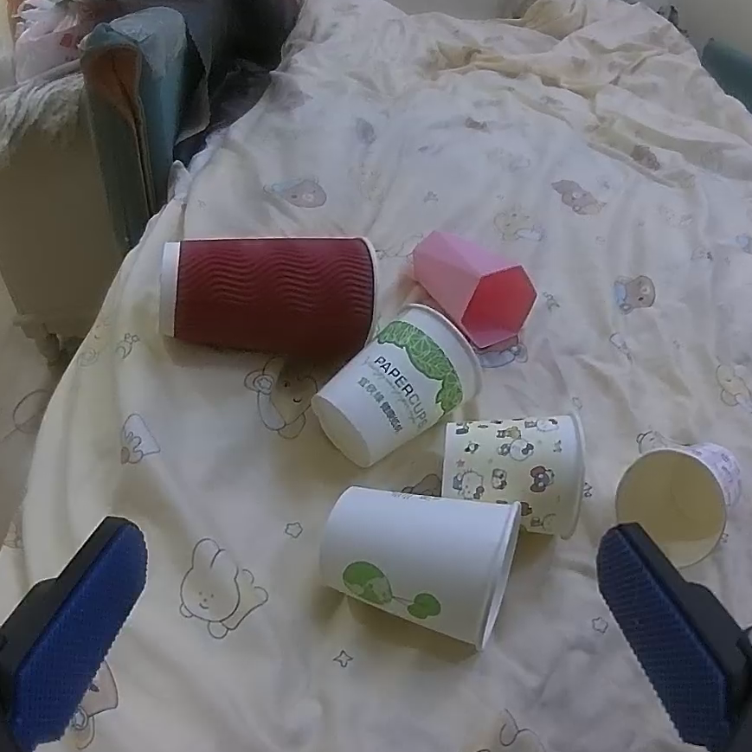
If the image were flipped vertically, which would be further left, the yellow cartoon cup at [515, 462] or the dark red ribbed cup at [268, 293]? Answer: The dark red ribbed cup.
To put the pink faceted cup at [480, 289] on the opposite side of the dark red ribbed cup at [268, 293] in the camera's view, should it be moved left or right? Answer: Left.
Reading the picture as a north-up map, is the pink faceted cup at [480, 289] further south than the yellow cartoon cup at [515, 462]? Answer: No.
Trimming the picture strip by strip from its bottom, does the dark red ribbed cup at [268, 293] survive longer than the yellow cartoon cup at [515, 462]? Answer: Yes.
